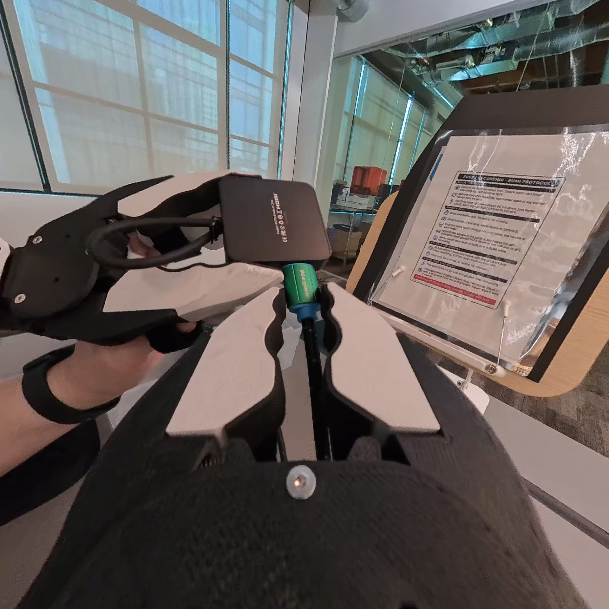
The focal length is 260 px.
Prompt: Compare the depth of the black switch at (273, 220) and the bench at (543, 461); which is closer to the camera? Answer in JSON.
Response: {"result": "black switch"}

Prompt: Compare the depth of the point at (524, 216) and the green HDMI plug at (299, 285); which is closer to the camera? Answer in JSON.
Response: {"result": "green HDMI plug at (299, 285)"}

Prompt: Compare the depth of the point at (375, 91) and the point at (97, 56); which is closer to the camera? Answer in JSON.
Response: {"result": "point at (97, 56)"}

